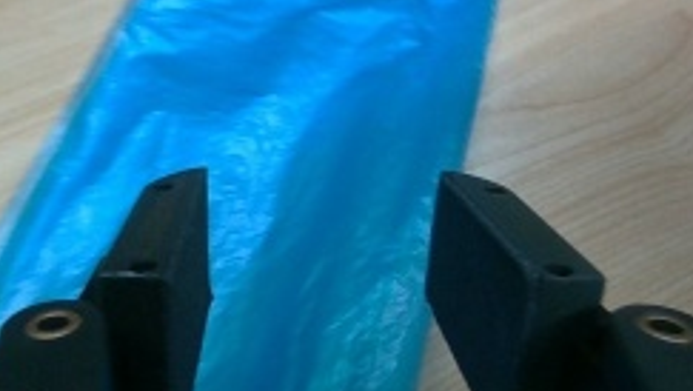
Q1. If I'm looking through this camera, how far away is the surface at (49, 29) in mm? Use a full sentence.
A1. In camera coordinates, the surface at (49, 29) has a depth of 188 mm.

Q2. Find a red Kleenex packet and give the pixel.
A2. I can't find the red Kleenex packet in this picture.

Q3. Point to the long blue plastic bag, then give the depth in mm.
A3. (332, 75), 197 mm

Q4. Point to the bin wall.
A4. I can't find the bin wall in this picture.

